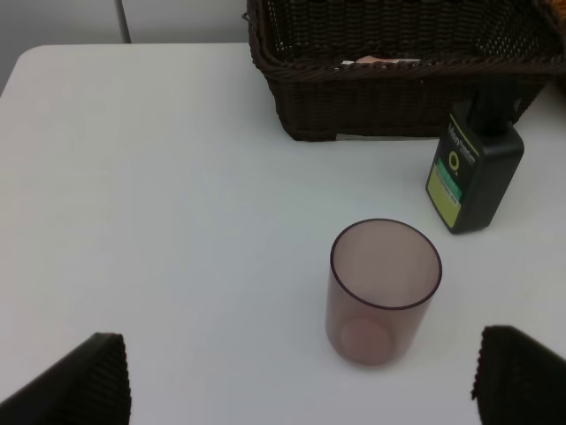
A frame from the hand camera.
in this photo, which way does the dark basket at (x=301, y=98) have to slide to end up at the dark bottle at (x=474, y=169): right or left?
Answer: right
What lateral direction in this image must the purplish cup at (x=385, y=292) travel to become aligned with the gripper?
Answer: left
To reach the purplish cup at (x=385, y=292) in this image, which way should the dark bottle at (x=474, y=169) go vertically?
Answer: down
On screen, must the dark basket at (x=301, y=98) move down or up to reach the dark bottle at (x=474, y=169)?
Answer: down
